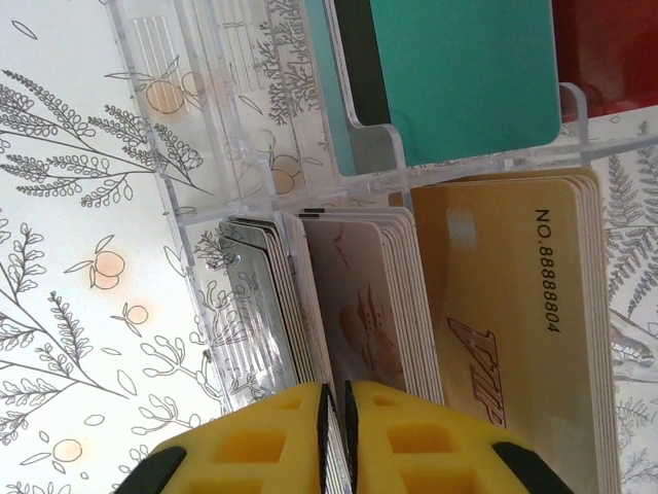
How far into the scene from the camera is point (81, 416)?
14.2 cm

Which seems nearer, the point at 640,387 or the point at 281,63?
the point at 281,63

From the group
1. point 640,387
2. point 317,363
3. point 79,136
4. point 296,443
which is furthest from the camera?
point 640,387

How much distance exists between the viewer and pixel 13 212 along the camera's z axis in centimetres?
12.8

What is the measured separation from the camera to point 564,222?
70 millimetres

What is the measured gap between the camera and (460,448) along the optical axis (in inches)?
2.46

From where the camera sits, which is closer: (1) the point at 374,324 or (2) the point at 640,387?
(1) the point at 374,324

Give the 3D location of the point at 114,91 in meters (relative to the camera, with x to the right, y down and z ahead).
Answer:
(-0.072, -0.051, 0.131)

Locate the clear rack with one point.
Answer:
(196, 237)

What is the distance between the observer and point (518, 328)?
8.4cm

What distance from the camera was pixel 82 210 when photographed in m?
0.133

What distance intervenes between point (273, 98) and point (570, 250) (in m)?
0.112

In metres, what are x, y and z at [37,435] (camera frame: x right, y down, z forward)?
(-0.103, 0.066, 0.139)

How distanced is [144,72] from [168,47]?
11 millimetres

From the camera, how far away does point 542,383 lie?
0.271 feet

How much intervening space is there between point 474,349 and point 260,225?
0.198ft

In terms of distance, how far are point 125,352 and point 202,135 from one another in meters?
0.082

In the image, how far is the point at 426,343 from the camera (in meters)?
0.084
